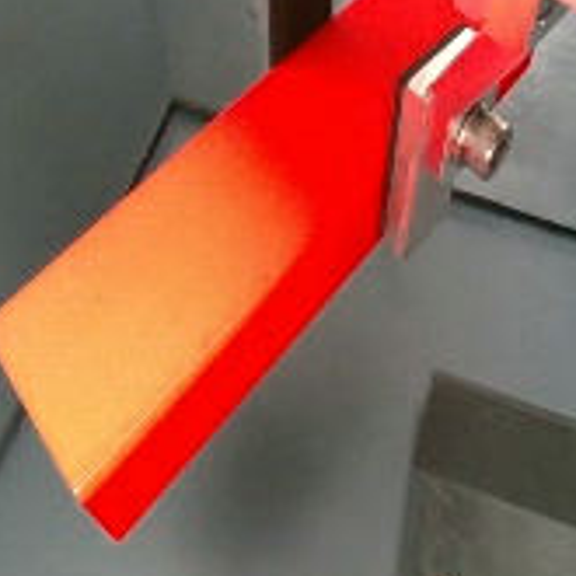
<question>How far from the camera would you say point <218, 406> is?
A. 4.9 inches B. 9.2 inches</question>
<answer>A</answer>
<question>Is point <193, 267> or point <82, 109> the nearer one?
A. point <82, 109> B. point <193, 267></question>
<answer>B</answer>
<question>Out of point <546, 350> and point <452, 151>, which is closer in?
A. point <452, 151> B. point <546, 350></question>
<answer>A</answer>
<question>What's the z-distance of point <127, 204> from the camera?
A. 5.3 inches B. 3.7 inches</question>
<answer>A</answer>
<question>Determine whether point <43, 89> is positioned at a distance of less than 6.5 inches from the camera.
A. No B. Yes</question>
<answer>A</answer>
